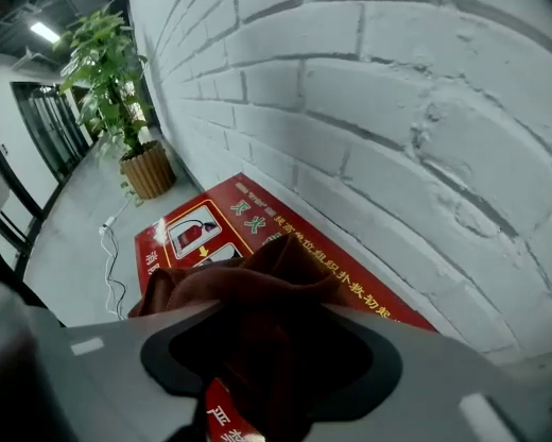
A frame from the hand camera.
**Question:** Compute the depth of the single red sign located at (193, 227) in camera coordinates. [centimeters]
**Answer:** Approx. 17.4 cm

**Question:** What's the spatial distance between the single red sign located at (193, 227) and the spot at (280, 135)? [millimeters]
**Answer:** Approx. 167 mm

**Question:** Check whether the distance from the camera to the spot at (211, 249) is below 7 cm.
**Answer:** No

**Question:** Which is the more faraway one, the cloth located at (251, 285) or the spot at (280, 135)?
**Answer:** The spot at (280, 135)

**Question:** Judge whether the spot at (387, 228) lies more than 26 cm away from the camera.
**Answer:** No

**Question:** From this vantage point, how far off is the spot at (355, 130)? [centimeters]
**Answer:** Approx. 13.0 cm

